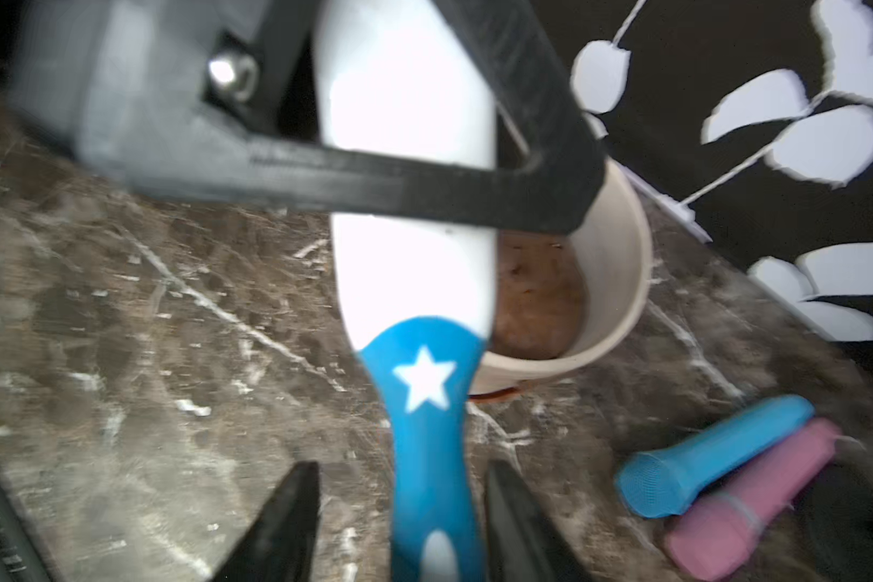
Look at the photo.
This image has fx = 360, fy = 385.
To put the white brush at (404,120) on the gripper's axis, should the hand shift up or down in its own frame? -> up
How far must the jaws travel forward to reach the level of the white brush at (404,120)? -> 1.0 cm
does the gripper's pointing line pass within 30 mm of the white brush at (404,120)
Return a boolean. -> false
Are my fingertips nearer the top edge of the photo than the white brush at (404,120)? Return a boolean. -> false
